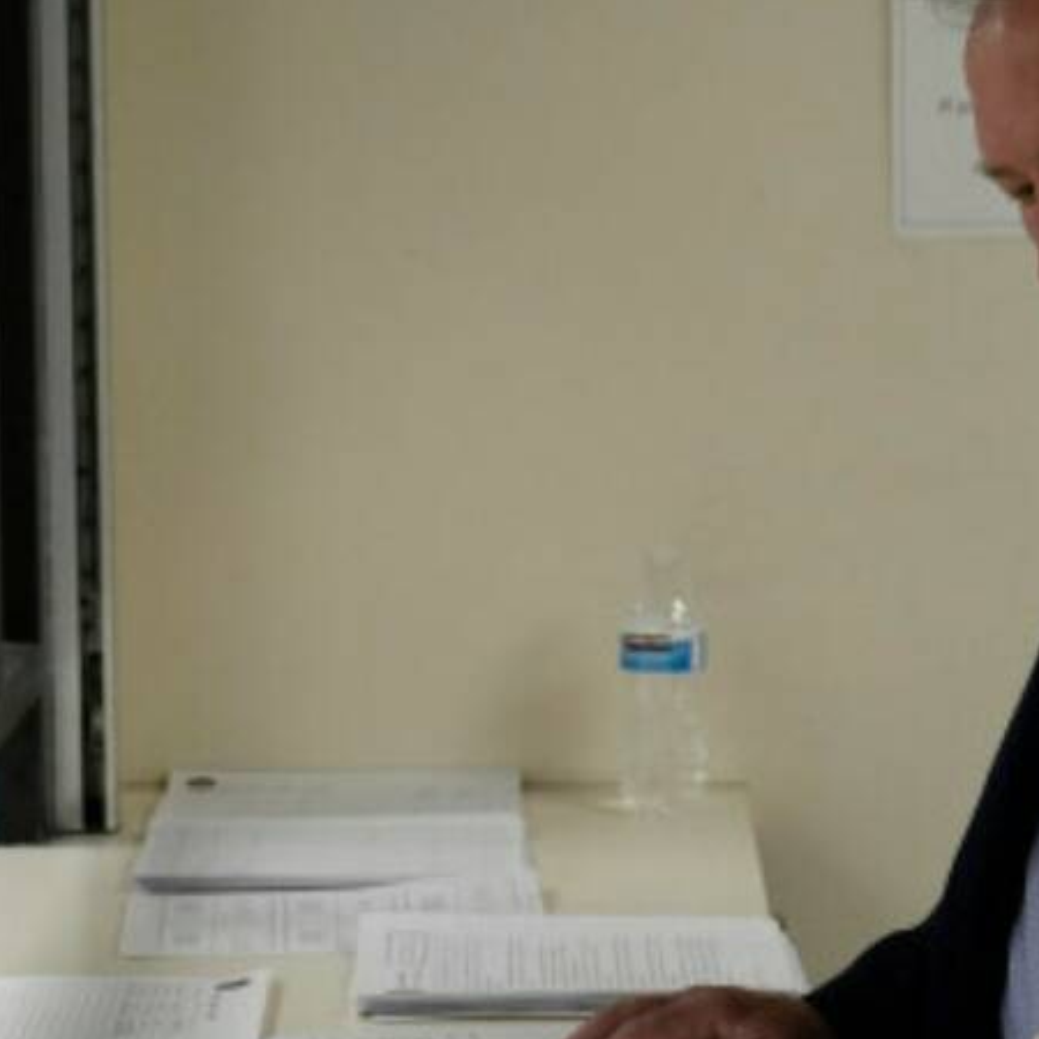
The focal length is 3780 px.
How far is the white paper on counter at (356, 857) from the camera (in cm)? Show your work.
Edge pixels: (138, 855), (528, 850)
Physical size ≈ 32.8 cm
Apparent size = √((528 - 138)² + (855 - 850)²) = 390 px
Depth = focal length × physical size / apparent size = 3780 × 32.8 / 390 = 317.9 cm
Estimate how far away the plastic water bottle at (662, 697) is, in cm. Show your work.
Edge pixels: (660, 553), (664, 808)
Physical size ≈ 23.6 cm
Apparent size = √((664 - 660)² + (808 - 553)²) = 255 px
Depth = focal length × physical size / apparent size = 3780 × 23.6 / 255 = 349.8 cm
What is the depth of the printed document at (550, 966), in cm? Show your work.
Edge pixels: (350, 966), (801, 963)
Physical size ≈ 33.5 cm
Apparent size = √((801 - 350)² + (966 - 963)²) = 451 px
Depth = focal length × physical size / apparent size = 3780 × 33.5 / 451 = 280.8 cm
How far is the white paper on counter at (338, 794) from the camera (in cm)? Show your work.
Edge pixels: (163, 794), (521, 790)
Physical size ≈ 32.3 cm
Apparent size = √((521 - 163)² + (794 - 790)²) = 358 px
Depth = focal length × physical size / apparent size = 3780 × 32.3 / 358 = 341.0 cm
